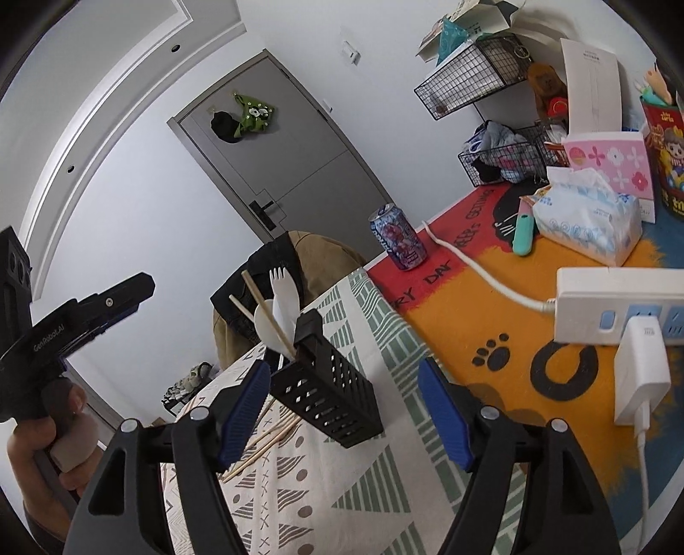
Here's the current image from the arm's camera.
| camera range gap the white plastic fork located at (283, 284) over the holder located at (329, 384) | 4.1 cm. |
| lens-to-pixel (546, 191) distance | 32.0 cm. |
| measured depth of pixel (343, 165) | 164.6 cm. |
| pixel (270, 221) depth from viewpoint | 168.2 cm. |
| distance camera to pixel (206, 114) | 132.4 cm. |
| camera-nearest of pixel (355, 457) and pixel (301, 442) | Pixel (355, 457). |
